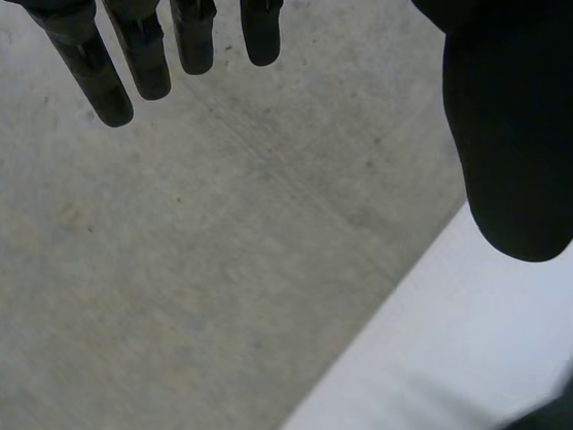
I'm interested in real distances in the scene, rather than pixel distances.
Length of the straight line joining the spot at (322, 166) and the spot at (208, 84)?
Answer:
0.204 meters
distance camera the spot at (302, 30)
Answer:
Approximately 0.617 meters.
Along the viewing direction, how far away is the spot at (1, 5)?
Answer:
0.541 meters.
What's the range from the camera to the spot at (42, 162)?
Answer:
Depth: 0.530 meters.
What depth does the camera see the spot at (208, 84) at?
Answer:
It's 0.581 meters away.
camera to the spot at (199, 245) distance pls
Answer:
Somewhere near 0.557 meters.
Estimate how far from the lens the spot at (144, 265) is.
Answer:
Around 0.541 meters.
